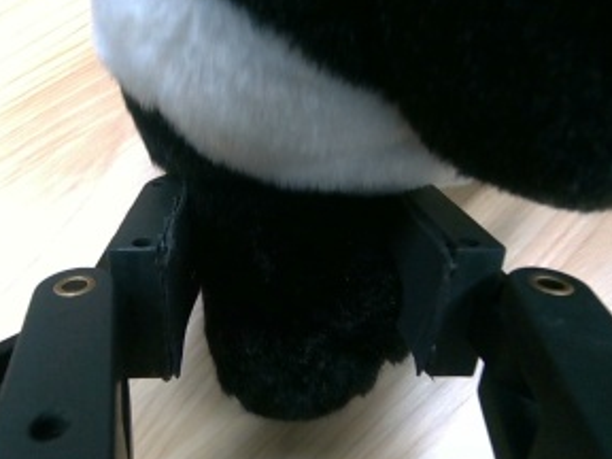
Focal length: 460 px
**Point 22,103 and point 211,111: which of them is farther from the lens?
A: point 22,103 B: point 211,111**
A

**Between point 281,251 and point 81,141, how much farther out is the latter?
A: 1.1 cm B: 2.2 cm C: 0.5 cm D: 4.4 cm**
D

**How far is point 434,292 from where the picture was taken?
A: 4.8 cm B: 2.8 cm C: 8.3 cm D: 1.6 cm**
C

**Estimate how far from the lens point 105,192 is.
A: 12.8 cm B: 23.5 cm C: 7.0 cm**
A

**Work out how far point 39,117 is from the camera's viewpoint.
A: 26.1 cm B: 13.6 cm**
B

